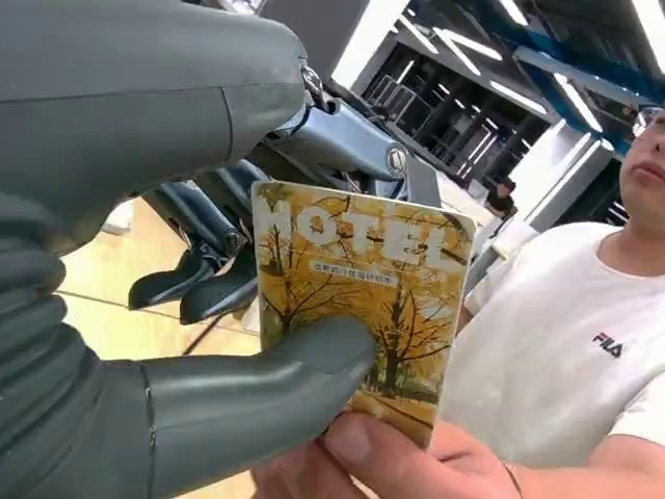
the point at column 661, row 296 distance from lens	20.8 inches.
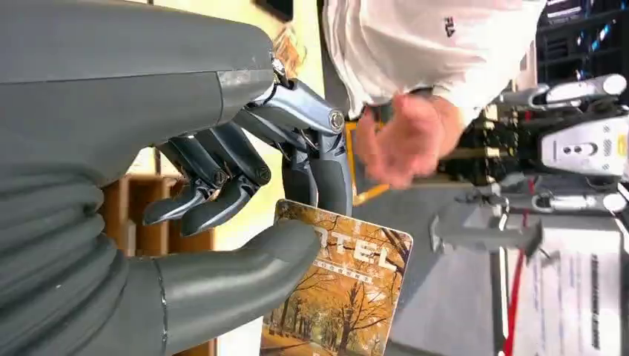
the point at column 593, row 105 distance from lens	70.6 inches.
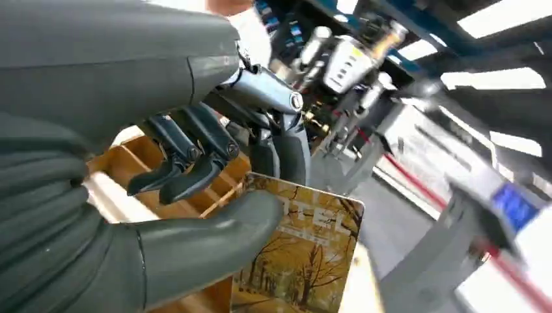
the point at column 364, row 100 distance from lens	101.2 inches.
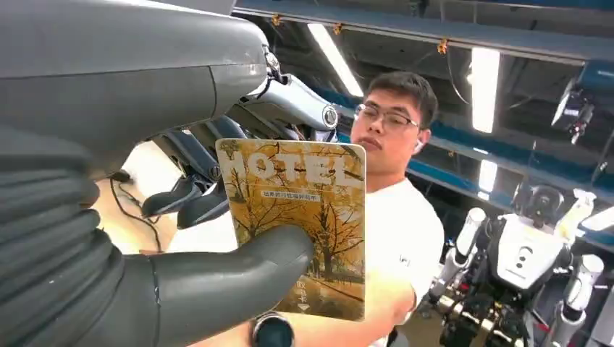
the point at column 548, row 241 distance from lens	71.8 inches.
